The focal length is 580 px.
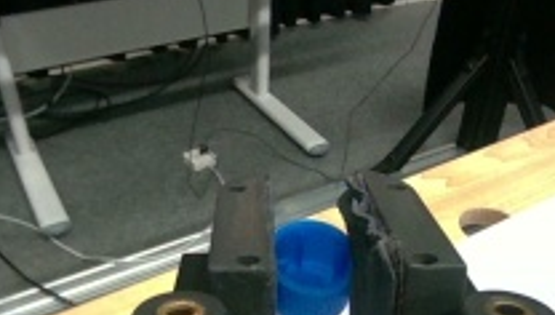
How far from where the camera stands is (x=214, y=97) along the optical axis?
1.947 m

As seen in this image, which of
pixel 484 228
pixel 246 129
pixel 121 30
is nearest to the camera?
pixel 484 228

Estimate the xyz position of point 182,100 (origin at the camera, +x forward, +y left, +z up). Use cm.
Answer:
(193.0, 31.6, 18.7)

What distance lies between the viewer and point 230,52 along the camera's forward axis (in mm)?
2277

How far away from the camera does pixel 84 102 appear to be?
6.135 feet

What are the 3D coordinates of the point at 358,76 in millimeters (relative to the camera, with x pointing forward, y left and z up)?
(2122, -288, 288)

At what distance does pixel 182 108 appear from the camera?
1883mm

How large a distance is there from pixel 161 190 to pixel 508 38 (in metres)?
0.941

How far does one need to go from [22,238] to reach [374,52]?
1498 millimetres

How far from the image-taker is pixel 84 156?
1630mm

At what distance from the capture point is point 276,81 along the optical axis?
206.1 cm

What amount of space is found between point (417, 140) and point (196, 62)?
969 millimetres

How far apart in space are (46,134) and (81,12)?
411mm

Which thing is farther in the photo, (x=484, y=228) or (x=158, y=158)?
(x=158, y=158)

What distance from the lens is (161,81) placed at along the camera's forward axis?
202.5 centimetres

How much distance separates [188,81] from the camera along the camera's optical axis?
2055 millimetres

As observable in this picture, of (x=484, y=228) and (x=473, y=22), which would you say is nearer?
(x=484, y=228)

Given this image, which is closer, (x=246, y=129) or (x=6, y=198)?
(x=6, y=198)

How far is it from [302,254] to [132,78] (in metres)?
2.029

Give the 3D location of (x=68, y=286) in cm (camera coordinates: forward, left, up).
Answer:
(120.3, 44.8, -27.6)

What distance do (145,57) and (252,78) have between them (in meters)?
0.542

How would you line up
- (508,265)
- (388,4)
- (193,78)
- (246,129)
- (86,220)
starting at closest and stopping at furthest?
(508,265) < (86,220) < (246,129) < (193,78) < (388,4)

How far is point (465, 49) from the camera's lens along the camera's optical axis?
4.927 feet
